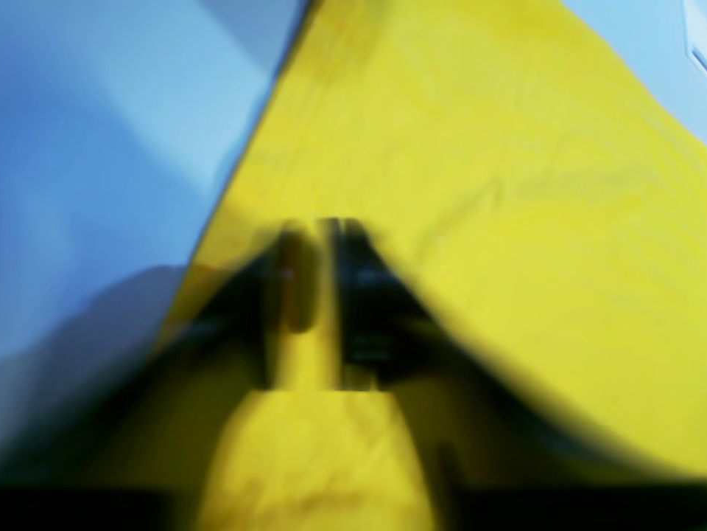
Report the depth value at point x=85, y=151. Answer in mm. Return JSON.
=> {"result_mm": 148}
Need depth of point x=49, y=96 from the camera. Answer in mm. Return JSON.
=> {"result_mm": 146}
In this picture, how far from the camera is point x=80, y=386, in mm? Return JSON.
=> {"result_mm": 134}
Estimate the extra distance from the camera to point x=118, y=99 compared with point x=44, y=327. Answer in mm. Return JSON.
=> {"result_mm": 25}
